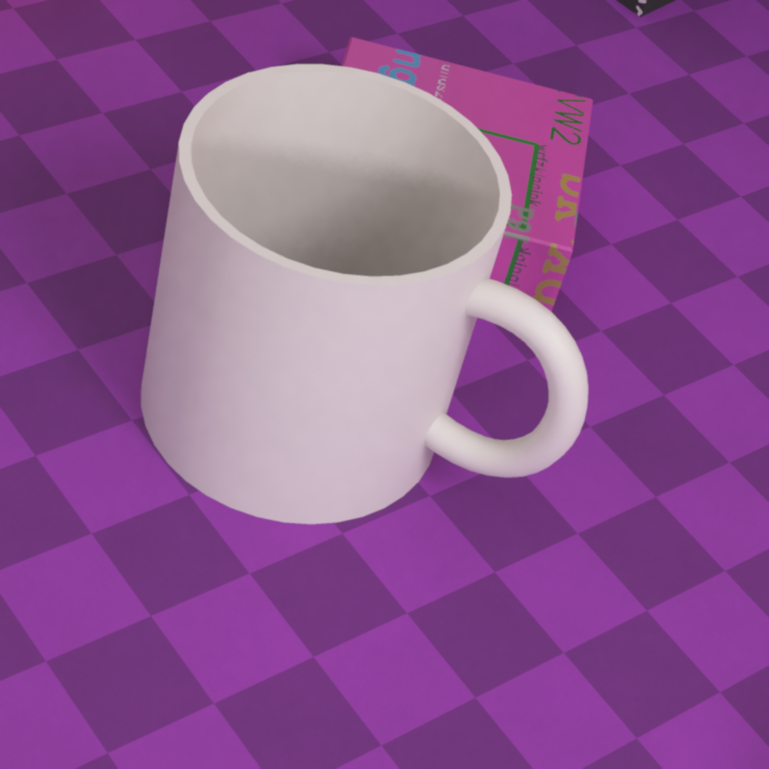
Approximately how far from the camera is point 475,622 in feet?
1.651

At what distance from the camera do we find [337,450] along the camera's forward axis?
0.495 metres

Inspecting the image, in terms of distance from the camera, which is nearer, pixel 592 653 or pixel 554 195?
pixel 592 653

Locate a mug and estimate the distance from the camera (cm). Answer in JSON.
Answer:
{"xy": [324, 350], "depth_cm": 46.9}

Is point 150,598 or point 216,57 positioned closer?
point 150,598

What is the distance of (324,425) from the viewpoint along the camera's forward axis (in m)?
0.488

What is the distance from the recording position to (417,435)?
0.510m

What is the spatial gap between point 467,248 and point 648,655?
11.7 centimetres

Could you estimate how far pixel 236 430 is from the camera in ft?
1.622

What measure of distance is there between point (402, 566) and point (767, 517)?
111 mm

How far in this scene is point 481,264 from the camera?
47.3 centimetres

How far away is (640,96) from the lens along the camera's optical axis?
681mm

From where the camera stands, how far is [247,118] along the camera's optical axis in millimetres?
509

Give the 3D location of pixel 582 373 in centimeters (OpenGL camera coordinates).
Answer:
(4.9, 0.3, -48.0)

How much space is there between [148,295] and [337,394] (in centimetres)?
10.5

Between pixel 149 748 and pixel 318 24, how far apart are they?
11.92 inches

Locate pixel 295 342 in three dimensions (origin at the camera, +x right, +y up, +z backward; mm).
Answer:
(-21, 10, -468)

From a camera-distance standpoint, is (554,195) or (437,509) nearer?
(437,509)
